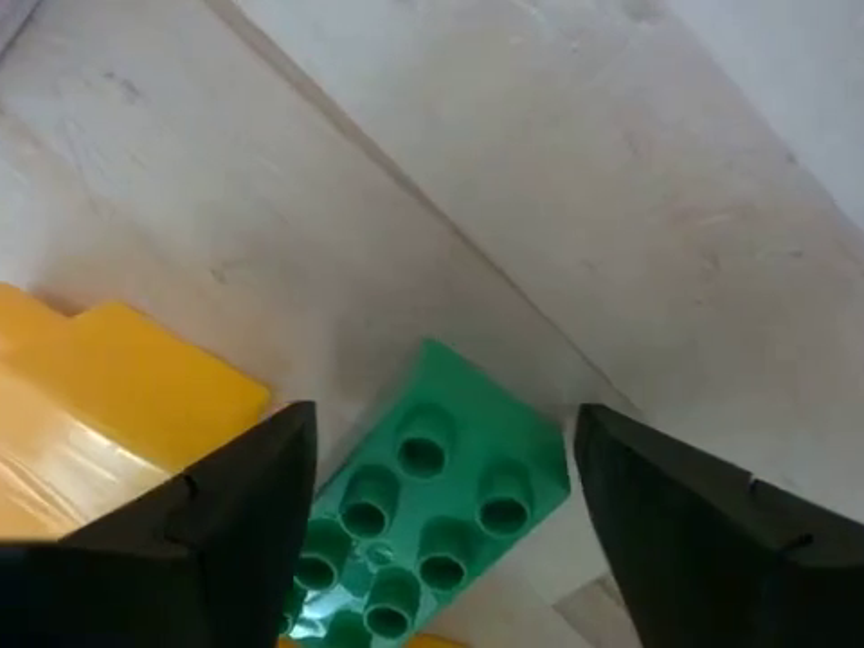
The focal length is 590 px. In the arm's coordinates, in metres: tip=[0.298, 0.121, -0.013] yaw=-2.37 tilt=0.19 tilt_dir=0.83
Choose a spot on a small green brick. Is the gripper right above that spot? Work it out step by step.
Small green brick: at (431, 506)
Where the gripper would land: (452, 425)
Gap right in the image ≈ -0.001 m
Gap up in the image ≈ -0.006 m
Image right, in the arm's axes = (cos(yaw), sin(yaw)) = (cos(-2.37), sin(-2.37)) = (-0.717, -0.697)
Image up, in the arm's axes = (-sin(yaw), cos(yaw)) = (0.697, -0.717)
Move = gap right * image right + gap up * image up = -0.001 * (-0.717, -0.697) + (-0.006) * (0.697, -0.717) = (-0.003, 0.005) m
Goal = tip + move = (0.298, 0.121) + (-0.003, 0.005) = (0.295, 0.126) m
Distance to move = sqrt((-0.003)^2 + 0.005^2) = 0.006 m
Lined up (within 0.02 m)? 0.006 < 0.02, so yes
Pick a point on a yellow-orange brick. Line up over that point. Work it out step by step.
Yellow-orange brick: at (71, 414)
Where the gripper would land: (452, 425)
Gap right in the image ≈ -0.053 m
Gap up in the image ≈ 0.013 m
Image right, in the arm's axes = (cos(yaw), sin(yaw)) = (cos(-2.37), sin(-2.37)) = (-0.717, -0.697)
Image up, in the arm's axes = (-sin(yaw), cos(yaw)) = (0.697, -0.717)
Move = gap right * image right + gap up * image up = -0.053 * (-0.717, -0.697) + 0.013 * (0.697, -0.717) = (0.047, 0.028) m
Goal = tip + move = (0.298, 0.121) + (0.047, 0.028) = (0.345, 0.149) m
Distance to move = sqrt(0.047^2 + 0.028^2) = 0.055 m
Lined up before the move (within 0.02 m)? 0.055 >= 0.02, so no
